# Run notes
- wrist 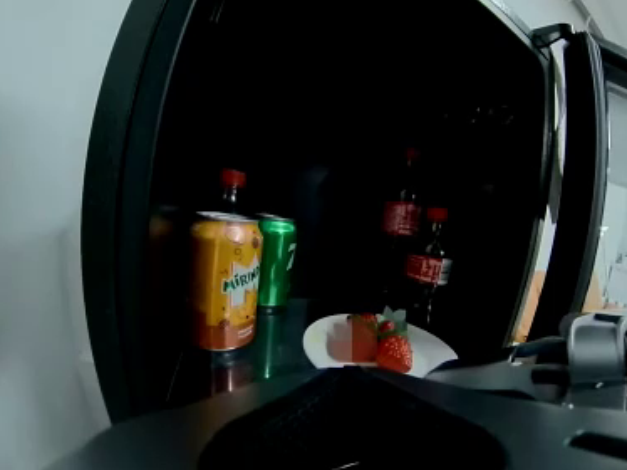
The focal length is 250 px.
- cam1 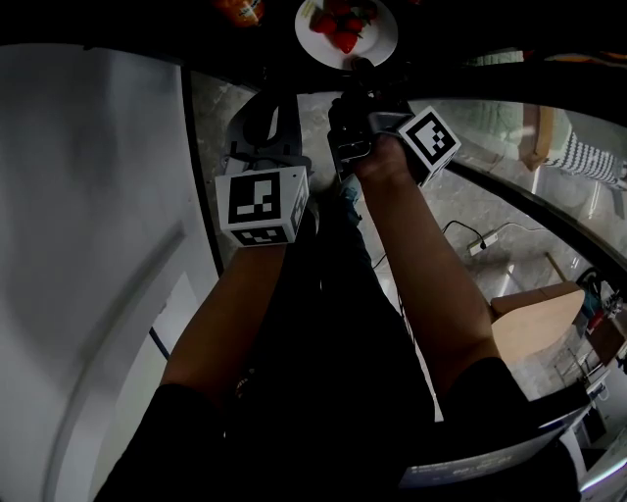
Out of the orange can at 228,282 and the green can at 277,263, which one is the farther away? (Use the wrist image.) the green can
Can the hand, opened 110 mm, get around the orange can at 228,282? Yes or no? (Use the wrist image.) yes
